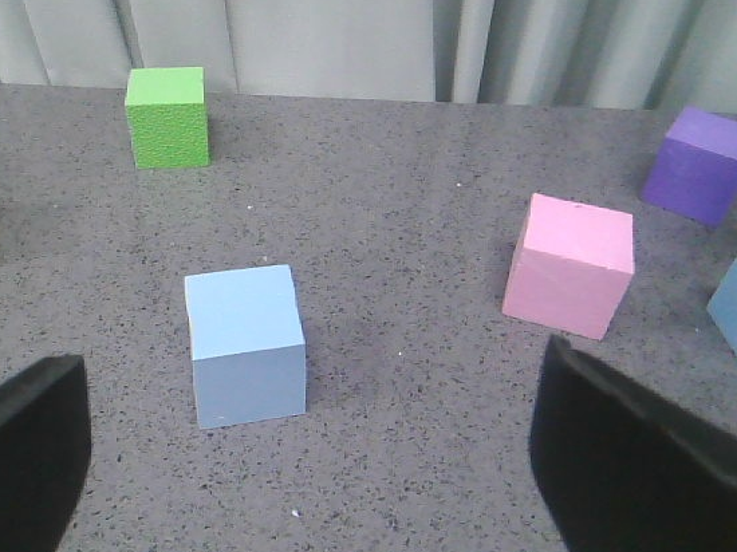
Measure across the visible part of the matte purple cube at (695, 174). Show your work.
Actual size ≈ 7.9 cm
Edges: (681, 213), (718, 117)
Apparent size = √((718 - 681)² + (213 - 117)²) = 103 px
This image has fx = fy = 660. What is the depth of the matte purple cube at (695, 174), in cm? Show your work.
Depth = focal length × actual size / apparent size = 660 × 7.9 / 103 = 50.6 cm
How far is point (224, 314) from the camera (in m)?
0.346
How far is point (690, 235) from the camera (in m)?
0.501
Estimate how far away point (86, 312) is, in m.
0.425
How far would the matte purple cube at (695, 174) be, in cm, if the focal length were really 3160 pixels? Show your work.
Depth = focal length × actual size / apparent size = 3160 × 7.9 / 103 = 242.4 cm
